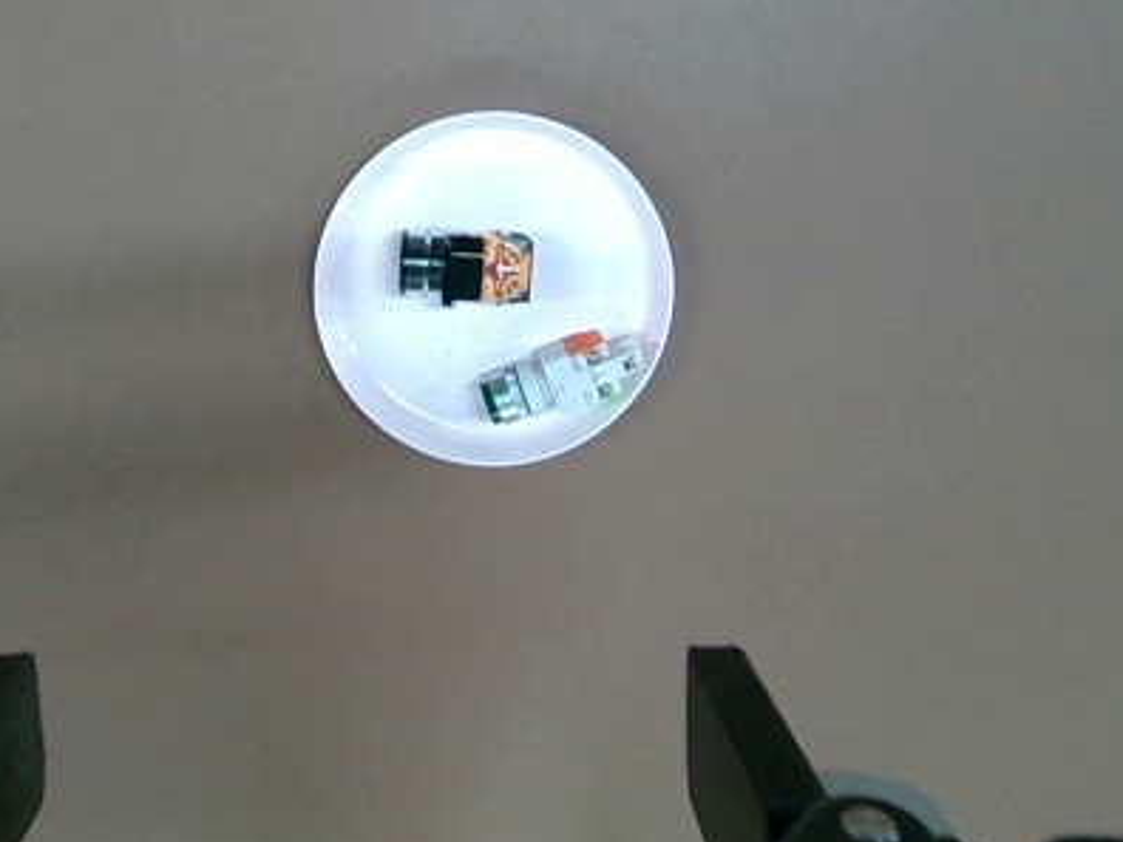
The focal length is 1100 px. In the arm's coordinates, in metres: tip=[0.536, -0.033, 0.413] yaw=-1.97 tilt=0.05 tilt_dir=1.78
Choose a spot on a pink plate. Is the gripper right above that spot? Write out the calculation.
Pink plate: pixel (494, 168)
Spot straight below the gripper: (436, 276)
Gap right in the picture ~ 0.031 m
Gap up in the picture ~ 0.053 m
Picture right, in the arm's axes = (cos(yaw), sin(yaw)) = (cos(-1.97), sin(-1.97)) = (-0.389, -0.921)
Picture up, in the arm's axes = (-sin(yaw), cos(yaw)) = (0.921, -0.389)
Move = gap right * picture right + gap up * picture up = 0.031 * (-0.389, -0.921) + 0.053 * (0.921, -0.389) = (0.037, -0.049) m
New position = tip + move = (0.536, -0.033) + (0.037, -0.049) = (0.573, -0.082) m
Length of the move = sqrt(0.037**2 + (-0.049)**2) = 0.061 m
Lined up (within 0.02 m)? 0.061 >= 0.02, so no
